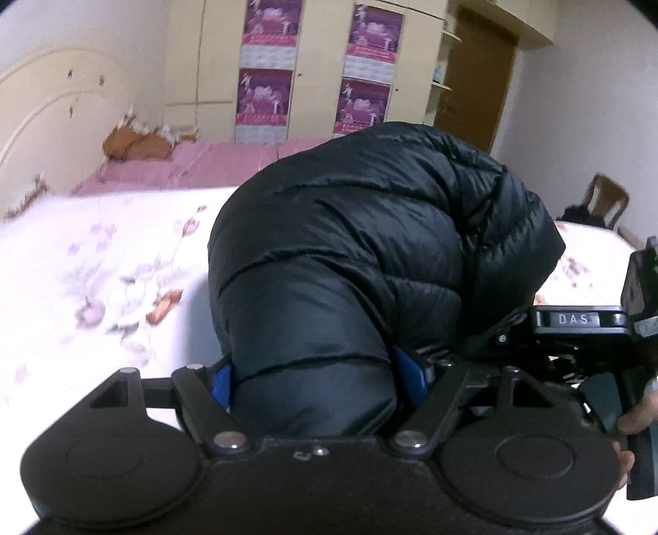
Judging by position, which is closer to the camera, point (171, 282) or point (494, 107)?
point (171, 282)

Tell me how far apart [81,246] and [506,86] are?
3.551 m

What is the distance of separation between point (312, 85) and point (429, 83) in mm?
889

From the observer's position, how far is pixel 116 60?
1051 millimetres

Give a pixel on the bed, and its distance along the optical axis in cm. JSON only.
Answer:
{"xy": [103, 263], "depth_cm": 27.1}

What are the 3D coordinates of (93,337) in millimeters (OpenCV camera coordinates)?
(-195, 50, 206)

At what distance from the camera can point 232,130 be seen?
1908mm

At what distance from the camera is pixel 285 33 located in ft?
5.001

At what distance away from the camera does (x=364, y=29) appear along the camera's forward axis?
156.1cm

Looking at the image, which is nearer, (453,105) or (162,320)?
(162,320)

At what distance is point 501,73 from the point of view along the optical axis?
7.174 ft

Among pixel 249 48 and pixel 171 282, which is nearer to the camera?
pixel 171 282

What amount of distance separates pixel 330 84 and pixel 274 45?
1.563ft

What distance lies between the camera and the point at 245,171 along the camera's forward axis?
1275 millimetres

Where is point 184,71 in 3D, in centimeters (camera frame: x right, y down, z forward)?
(-90.6, -137.0, 155.5)

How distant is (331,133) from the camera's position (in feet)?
6.734

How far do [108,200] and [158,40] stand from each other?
189.2 cm

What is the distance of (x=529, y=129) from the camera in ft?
7.592
